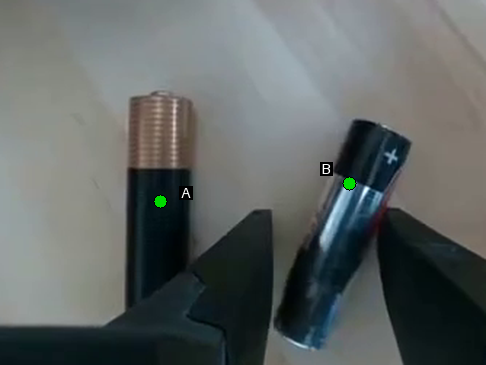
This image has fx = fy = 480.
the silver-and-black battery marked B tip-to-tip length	5 centimetres
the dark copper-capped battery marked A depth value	10 centimetres
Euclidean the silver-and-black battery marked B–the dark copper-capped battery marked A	4 centimetres
